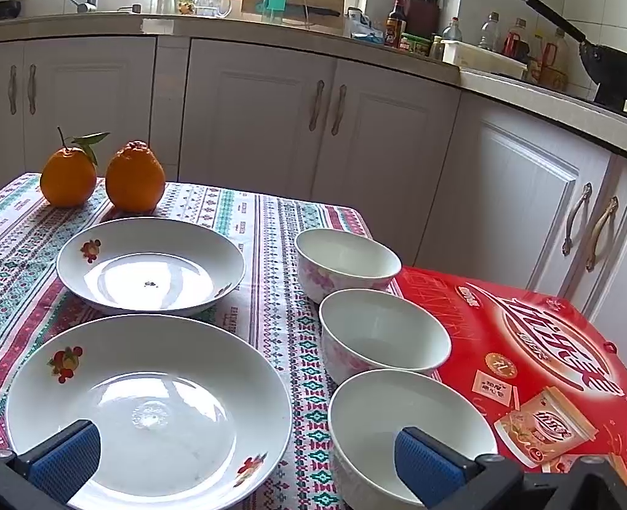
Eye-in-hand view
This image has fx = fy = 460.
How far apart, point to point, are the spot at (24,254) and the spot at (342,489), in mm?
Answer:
Best guess: 409mm.
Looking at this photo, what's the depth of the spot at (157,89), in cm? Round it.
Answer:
110cm from the camera.
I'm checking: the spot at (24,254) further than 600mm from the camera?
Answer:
No
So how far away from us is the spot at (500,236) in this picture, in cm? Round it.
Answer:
Depth: 101cm.
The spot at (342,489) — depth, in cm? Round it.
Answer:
About 24cm.
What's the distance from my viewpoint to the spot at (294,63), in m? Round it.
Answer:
Roughly 1.13m.
